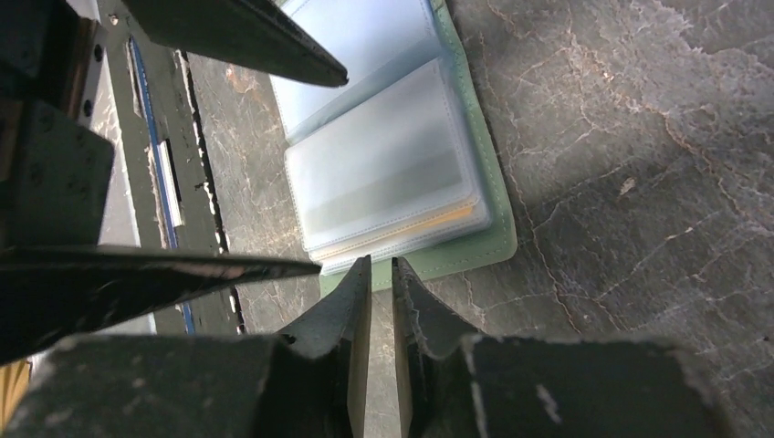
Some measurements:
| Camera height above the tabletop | 0.145 m |
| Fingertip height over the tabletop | 0.027 m |
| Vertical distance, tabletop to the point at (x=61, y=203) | 0.110 m |
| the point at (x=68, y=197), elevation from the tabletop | 0.108 m |
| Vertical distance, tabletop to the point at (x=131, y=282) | 0.106 m |
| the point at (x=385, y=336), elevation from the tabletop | 0.000 m |
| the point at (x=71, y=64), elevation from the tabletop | 0.104 m |
